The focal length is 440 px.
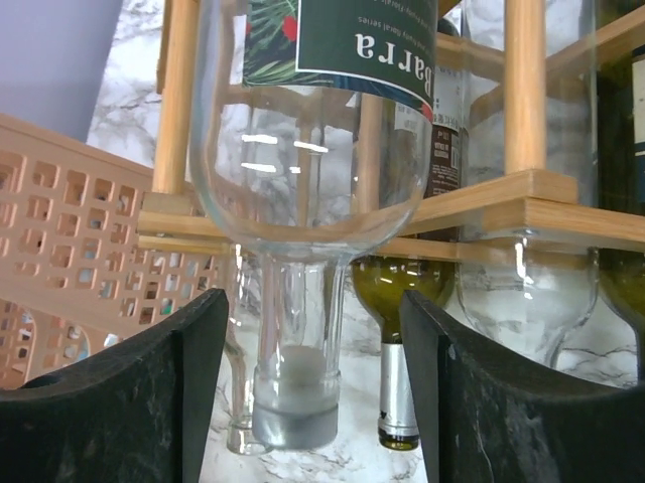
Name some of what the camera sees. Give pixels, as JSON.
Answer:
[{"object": "clear glass wine bottle", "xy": [304, 151]}]

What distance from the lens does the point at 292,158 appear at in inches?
5.40

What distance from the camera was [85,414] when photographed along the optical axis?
6.4 centimetres

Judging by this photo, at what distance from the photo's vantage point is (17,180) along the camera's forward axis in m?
0.252

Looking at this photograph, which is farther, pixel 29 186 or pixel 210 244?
pixel 29 186

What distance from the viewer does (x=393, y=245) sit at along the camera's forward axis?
0.738ft

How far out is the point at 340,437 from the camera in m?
0.388

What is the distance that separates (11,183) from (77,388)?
0.770 feet

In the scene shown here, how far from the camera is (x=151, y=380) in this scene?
8.6cm

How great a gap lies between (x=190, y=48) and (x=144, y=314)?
0.733 ft

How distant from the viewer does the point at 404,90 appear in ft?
0.457

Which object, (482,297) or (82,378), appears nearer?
(82,378)

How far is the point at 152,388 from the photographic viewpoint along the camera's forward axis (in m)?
0.087

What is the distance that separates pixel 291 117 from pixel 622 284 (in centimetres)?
21.0

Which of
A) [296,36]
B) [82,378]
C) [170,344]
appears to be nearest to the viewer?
[82,378]

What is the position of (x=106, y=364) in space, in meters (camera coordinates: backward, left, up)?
(-0.085, 0.042, -0.024)

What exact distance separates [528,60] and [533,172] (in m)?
0.040

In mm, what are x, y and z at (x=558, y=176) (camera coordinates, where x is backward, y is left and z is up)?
(-131, -72, 20)
